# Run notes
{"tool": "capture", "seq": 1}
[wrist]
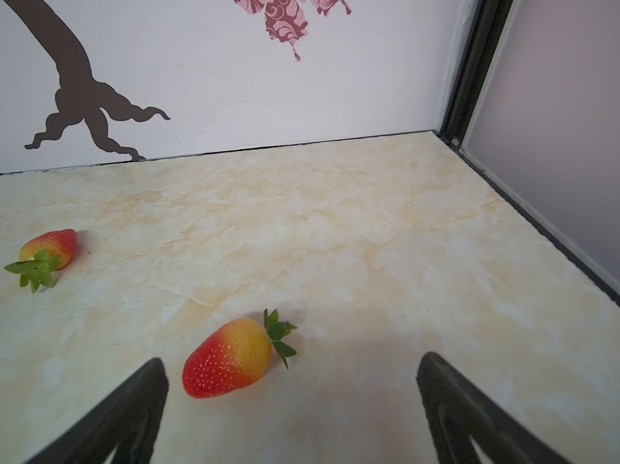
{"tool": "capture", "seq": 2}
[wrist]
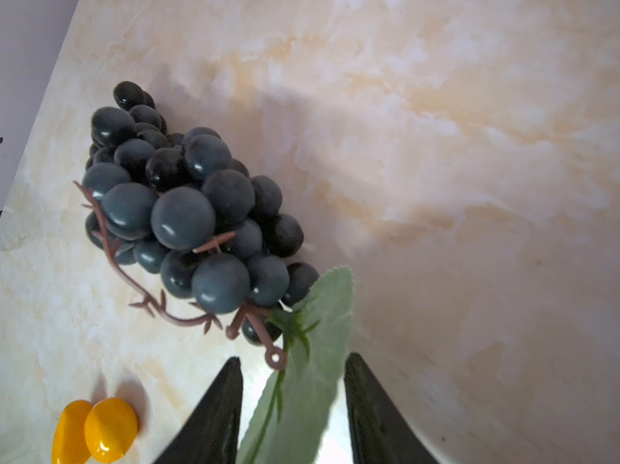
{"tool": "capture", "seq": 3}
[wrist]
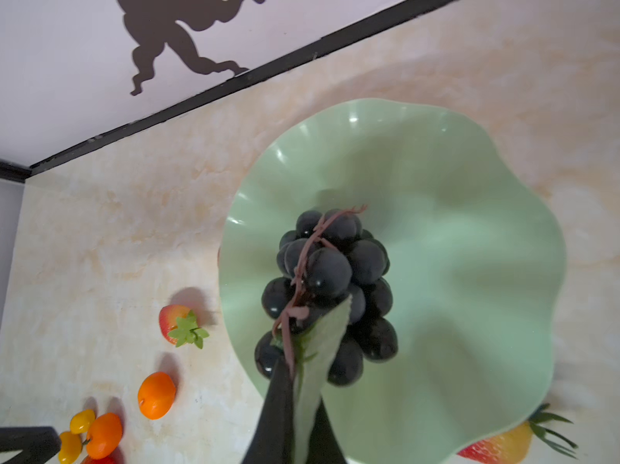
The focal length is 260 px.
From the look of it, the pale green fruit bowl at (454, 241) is 205 millimetres from the camera.
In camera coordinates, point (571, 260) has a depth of 189 millimetres.
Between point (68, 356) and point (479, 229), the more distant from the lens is point (68, 356).
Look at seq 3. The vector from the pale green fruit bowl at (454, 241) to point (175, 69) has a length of 395 millimetres.
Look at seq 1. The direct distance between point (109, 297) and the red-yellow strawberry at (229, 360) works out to 149 millimetres.
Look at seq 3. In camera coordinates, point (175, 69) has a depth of 345 millimetres.
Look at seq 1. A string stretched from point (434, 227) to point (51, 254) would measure 380 millimetres.
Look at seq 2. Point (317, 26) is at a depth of 133 millimetres.
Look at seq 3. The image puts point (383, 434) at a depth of 171 millimetres.
